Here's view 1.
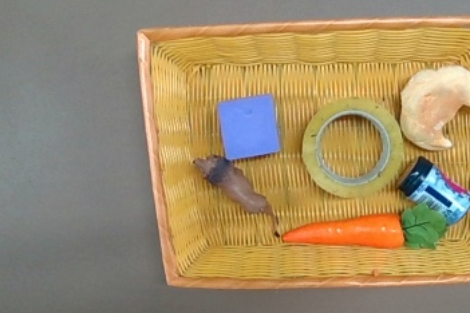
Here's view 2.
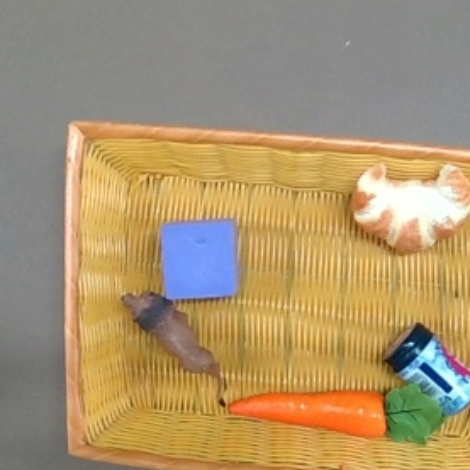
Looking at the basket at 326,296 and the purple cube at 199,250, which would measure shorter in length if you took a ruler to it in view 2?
purple cube
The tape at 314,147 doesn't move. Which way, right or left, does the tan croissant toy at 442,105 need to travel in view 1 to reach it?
left
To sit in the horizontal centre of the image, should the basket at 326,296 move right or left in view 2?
left
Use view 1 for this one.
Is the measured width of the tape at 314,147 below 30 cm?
yes
